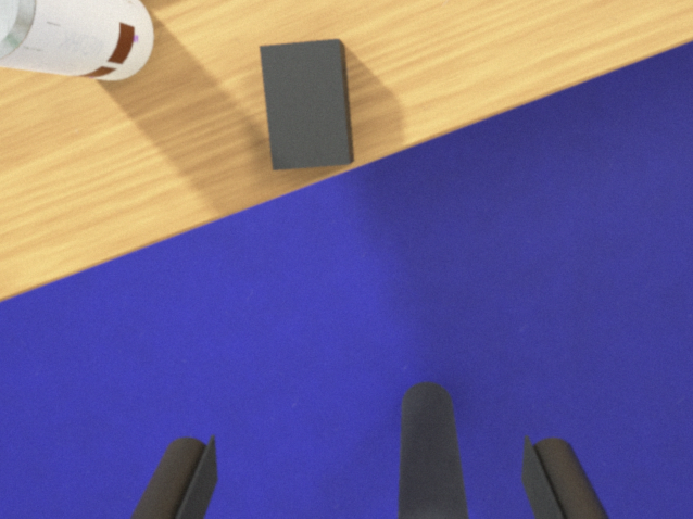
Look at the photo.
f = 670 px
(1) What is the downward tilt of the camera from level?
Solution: roughly 77°
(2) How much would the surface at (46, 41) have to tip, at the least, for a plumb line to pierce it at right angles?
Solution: roughly 90°
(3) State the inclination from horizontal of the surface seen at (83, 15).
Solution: roughly 90°
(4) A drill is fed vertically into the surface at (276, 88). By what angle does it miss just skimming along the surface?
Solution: roughly 90°
